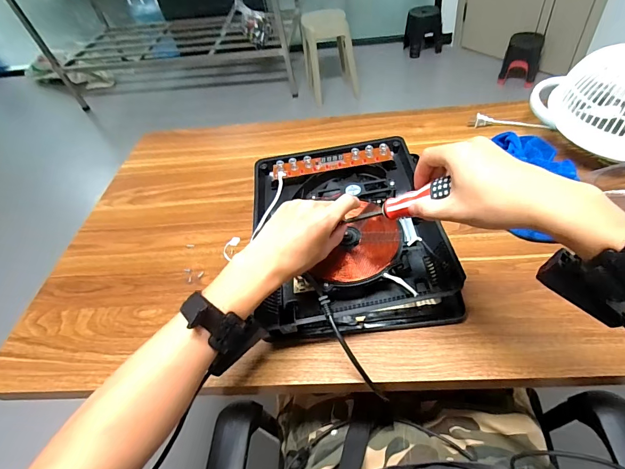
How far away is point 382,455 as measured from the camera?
490mm

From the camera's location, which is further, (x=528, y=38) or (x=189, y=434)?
(x=528, y=38)

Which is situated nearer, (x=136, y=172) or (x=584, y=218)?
(x=584, y=218)

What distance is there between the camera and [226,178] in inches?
29.11

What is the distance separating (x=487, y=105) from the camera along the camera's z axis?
770 mm

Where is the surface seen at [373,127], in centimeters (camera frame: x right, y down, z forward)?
(13.6, -23.5, 77.7)

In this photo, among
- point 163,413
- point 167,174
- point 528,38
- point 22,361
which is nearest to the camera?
point 163,413

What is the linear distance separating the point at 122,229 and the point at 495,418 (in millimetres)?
688

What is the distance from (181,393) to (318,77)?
2.247 m

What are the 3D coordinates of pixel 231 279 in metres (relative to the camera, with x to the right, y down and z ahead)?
(-0.080, 0.045, 0.371)

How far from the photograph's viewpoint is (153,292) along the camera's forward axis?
0.576 meters

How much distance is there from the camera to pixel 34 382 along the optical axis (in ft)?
1.694

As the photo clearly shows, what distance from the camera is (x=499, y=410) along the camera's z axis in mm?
508

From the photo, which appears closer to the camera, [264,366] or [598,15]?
[264,366]

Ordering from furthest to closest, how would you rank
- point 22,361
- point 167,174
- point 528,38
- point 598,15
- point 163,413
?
1. point 528,38
2. point 598,15
3. point 167,174
4. point 22,361
5. point 163,413

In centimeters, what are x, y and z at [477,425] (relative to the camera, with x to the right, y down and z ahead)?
(24.0, 27.7, 49.7)

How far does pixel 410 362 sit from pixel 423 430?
0.560 ft

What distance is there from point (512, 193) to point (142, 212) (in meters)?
0.639

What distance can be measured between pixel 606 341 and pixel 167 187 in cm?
76.3

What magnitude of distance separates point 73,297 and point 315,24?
2.014 meters

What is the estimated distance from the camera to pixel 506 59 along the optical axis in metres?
2.283

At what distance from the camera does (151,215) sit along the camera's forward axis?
69.3 cm

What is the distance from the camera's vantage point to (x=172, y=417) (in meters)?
0.329
